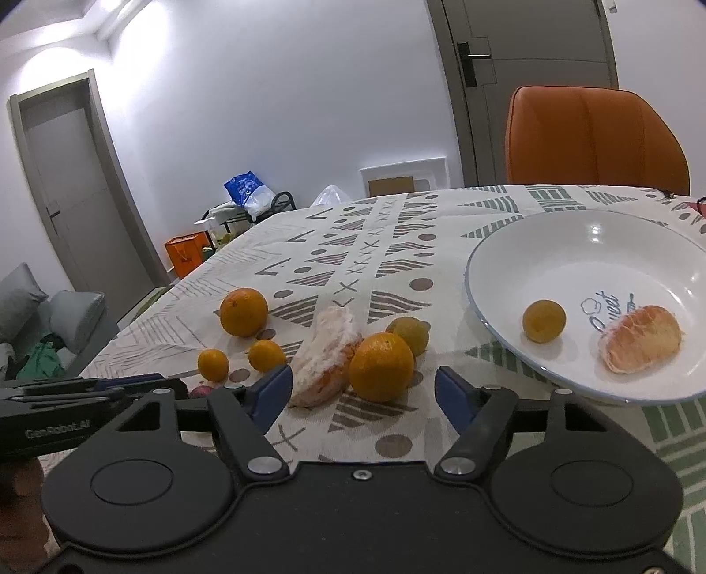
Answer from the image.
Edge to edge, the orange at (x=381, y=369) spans 3 cm.
